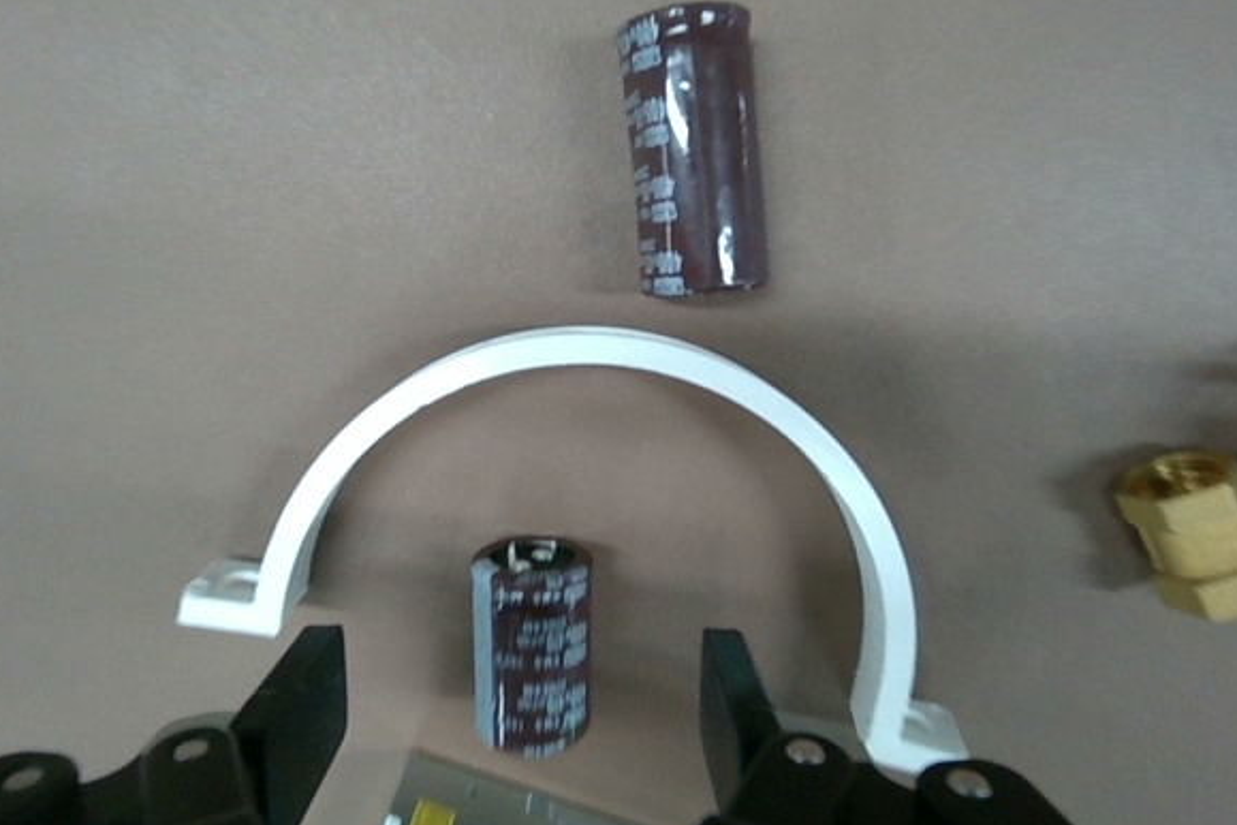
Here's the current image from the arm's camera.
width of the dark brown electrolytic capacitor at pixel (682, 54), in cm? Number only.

2.7

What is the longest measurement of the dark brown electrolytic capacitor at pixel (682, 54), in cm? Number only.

6.1

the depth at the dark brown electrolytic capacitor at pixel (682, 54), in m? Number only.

0.176

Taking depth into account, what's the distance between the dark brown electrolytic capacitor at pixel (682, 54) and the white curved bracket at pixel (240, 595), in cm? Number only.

16.4

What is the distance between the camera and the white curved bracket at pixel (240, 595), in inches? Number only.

8.0

